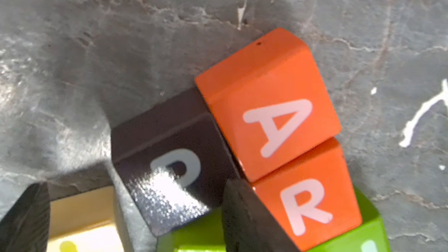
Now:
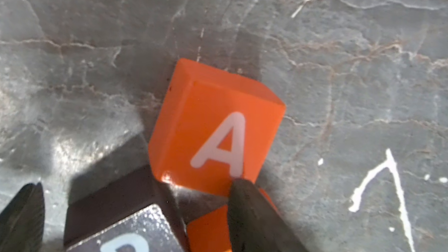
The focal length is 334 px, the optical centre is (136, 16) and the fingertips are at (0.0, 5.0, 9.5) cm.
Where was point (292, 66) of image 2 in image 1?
out of view
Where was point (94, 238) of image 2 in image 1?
[144, 154]
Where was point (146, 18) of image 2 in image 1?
out of view
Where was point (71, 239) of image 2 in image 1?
[119, 155]
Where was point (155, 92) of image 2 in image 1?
[206, 7]
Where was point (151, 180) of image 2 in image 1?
[200, 101]
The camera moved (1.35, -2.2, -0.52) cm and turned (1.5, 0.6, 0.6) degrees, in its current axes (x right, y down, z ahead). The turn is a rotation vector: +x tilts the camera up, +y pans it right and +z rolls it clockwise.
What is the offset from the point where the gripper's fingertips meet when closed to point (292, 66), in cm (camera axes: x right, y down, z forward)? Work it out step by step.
Match in image 1: out of view, so can't triangulate
Estimated depth ≈ 10.5 cm
Right of the camera = (x - centre x) · depth / focal length = (292 - 136) · 10.5 / 334 = 4.9 cm
Down from the camera = (y - centre y) · depth / focal length = (66 - 16) · 10.5 / 334 = 1.6 cm
From the fingertips = (right, down, depth) - fingertips = (4.9, 1.6, 10.5) - (0.0, 5.0, 9.5) = (4.9, -3.4, 1.0) cm
Would closing now pinch that exact spot? no
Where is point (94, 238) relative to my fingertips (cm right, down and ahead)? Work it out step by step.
Match in image 1: (144, 154)
Lens distortion: small
Without the rotation = (144, 154) rotated by (-1.5, -0.6, -0.6) degrees = (142, 164)
Disparity in y = 164 - 238 = -74 px
Pixels from centre = 164 - 16 = 148 px
Depth = (focal length · move down - pixels from centre · move ahead) / disparity = (334 · (-2.2) - 148 · (-0.52)) / (-74) = (-734.8 - (-76.96)) / (-74) = -657.84 / (-74) = 8.9 cm
Right of the camera ≈ -1.1 cm
Down from the camera ≈ 5.6 cm
From the fingertips = (right, down, depth) - fingertips = (-1.1, 5.6, 8.9) - (0.0, 5.0, 9.5) = (-1.1, 0.6, -0.6) cm
Would closing now pinch that exact spot? yes
